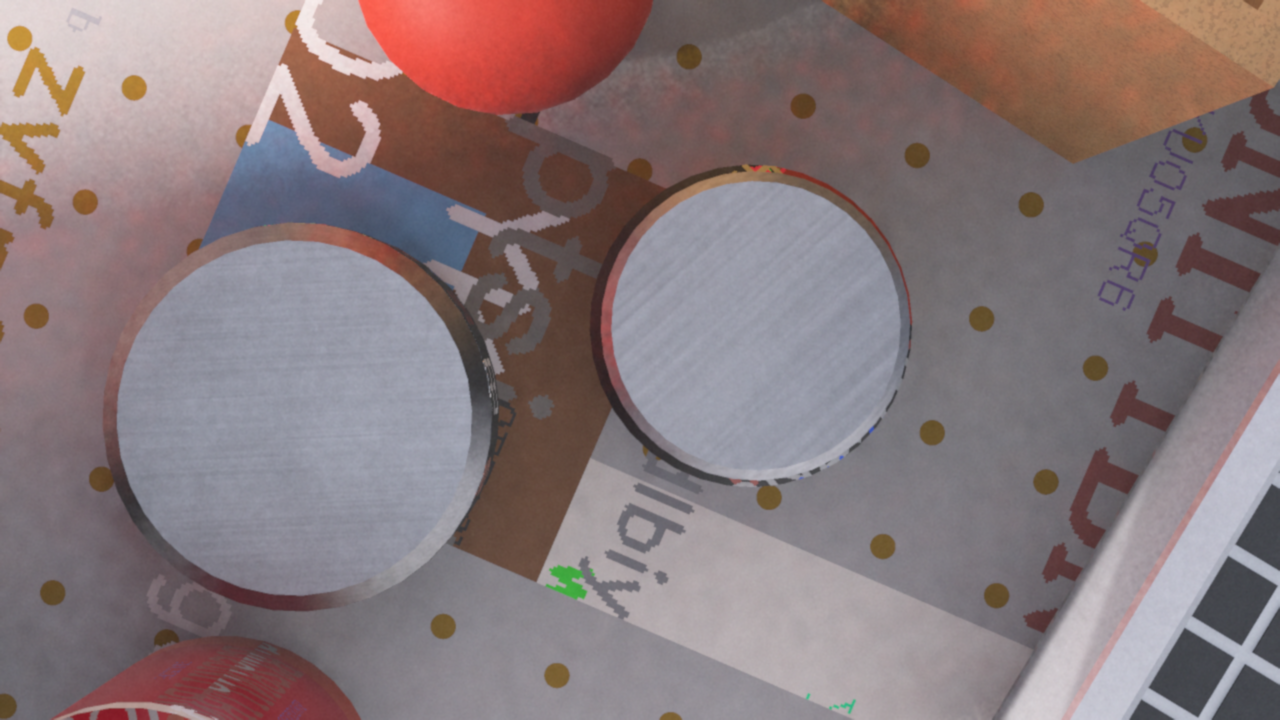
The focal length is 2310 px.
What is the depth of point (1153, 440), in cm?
53.6
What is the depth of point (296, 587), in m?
0.50
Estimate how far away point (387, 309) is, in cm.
50.1
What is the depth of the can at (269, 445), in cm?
50.1
